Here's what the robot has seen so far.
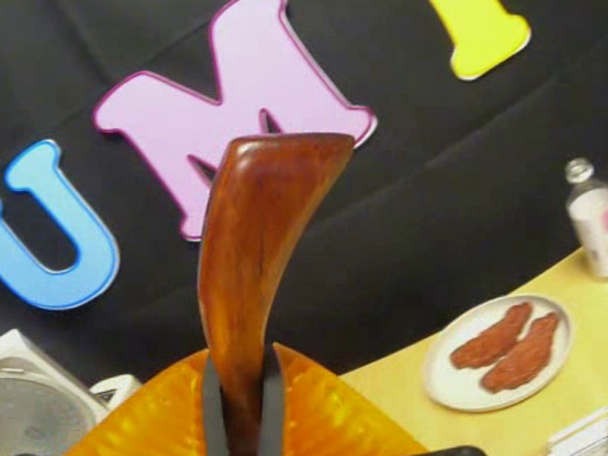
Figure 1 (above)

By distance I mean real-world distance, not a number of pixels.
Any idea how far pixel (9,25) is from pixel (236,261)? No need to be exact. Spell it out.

Seven hundred sixty millimetres

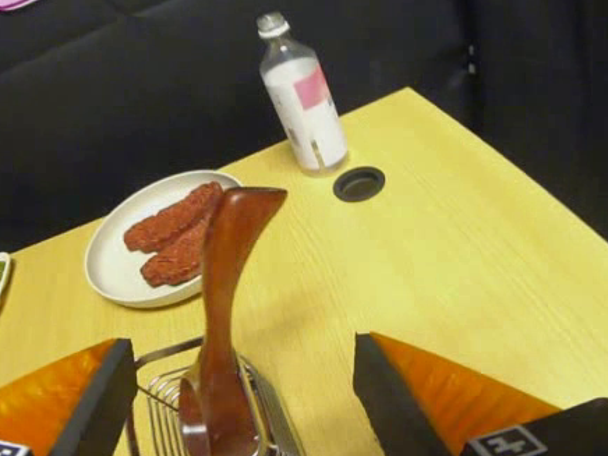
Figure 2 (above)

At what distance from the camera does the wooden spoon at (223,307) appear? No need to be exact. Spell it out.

Two hundred fifteen millimetres

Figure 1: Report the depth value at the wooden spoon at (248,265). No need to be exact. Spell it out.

One hundred seven millimetres

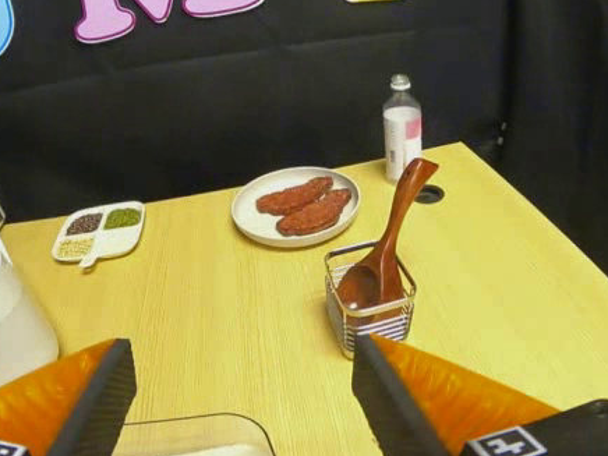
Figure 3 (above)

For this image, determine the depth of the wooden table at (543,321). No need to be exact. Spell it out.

Four hundred seventy millimetres

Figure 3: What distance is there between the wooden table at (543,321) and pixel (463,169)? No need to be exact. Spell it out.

Three hundred ninety millimetres

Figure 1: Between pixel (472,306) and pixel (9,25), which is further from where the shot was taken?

Pixel (472,306)

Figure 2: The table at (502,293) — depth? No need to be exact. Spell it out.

Three hundred twenty-six millimetres

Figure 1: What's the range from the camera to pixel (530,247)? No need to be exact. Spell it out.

Seven hundred fifty millimetres

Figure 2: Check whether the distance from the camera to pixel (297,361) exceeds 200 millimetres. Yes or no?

Yes

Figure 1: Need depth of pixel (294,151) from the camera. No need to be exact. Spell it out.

One hundred millimetres

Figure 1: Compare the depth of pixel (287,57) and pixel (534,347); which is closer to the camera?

Pixel (534,347)

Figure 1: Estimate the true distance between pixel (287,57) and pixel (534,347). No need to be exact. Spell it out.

Five hundred seventy-eight millimetres

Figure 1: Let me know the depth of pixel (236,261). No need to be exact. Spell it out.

One hundred six millimetres

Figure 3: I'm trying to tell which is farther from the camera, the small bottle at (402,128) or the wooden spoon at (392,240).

The small bottle

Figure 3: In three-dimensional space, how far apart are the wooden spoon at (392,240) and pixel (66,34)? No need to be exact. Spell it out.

Six hundred eighty-five millimetres

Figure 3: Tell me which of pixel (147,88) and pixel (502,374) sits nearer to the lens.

Pixel (502,374)

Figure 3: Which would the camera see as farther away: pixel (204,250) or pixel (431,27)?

Pixel (431,27)

